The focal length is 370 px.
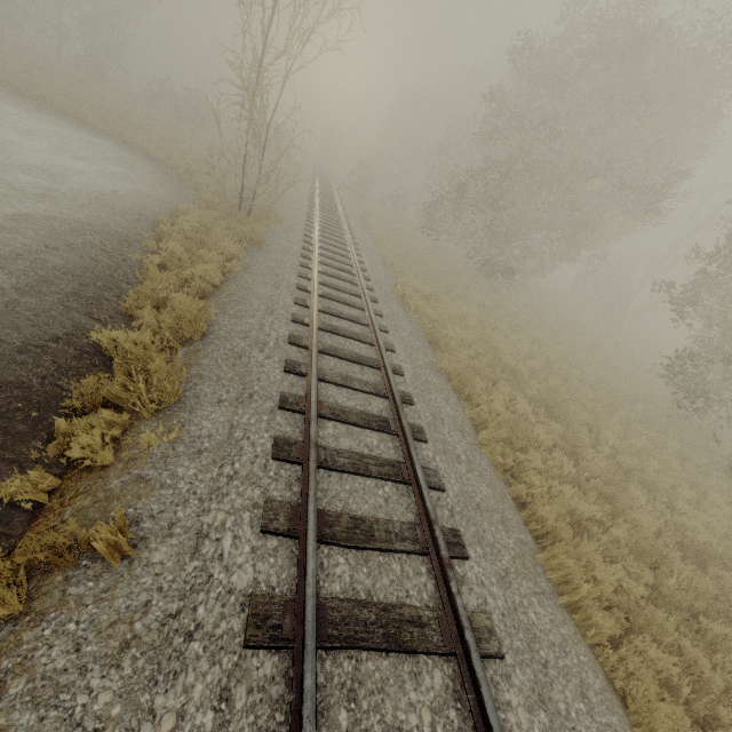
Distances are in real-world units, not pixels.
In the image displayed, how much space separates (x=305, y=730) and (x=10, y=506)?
362cm

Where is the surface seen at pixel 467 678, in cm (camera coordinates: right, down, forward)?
(90, 277, 324)

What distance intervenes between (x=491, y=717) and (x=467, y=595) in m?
1.14

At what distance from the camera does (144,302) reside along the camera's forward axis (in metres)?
7.31

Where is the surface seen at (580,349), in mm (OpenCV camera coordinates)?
(10913, -844, 18625)

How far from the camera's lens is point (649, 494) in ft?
28.3

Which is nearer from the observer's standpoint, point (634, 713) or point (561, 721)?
point (561, 721)

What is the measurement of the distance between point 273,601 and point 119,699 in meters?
1.14

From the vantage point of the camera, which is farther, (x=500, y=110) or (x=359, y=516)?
(x=500, y=110)

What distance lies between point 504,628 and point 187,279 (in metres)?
9.12

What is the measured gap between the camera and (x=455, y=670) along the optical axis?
3.34 m

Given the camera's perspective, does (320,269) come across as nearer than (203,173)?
Yes

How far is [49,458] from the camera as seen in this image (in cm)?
427

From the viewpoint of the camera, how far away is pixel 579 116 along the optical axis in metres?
17.8

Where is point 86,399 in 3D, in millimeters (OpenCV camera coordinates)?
(-3567, 430, 4668)

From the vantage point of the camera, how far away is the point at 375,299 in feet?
36.8

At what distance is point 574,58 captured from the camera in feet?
65.3

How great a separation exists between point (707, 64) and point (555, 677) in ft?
87.8

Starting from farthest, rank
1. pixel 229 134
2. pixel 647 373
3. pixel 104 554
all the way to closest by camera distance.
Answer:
pixel 229 134 → pixel 647 373 → pixel 104 554

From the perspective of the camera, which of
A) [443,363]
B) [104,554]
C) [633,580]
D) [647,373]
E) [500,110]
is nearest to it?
[104,554]

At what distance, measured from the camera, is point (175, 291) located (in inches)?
325

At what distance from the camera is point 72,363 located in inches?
219
